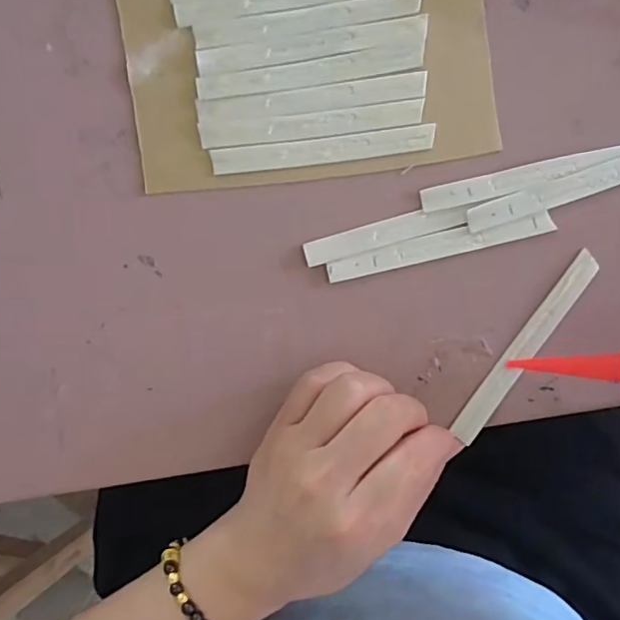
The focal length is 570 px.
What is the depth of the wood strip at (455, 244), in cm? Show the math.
Opposite edges: (325, 273), (551, 219)
Real size ≈ 11.9 cm
Size in pixels = √((551 - 325)² + (273 - 219)²) = 232 px
Depth = focal length × real size / size in pixels = 570 × 11.9 / 232 = 29.2 cm
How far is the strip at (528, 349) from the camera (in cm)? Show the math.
Opposite edges: (592, 256), (457, 439)
Real size ≈ 11.7 cm
Size in pixels = √((592 - 457)² + (439 - 256)²) = 227 px
Depth = focal length × real size / size in pixels = 570 × 11.7 / 227 = 29.4 cm
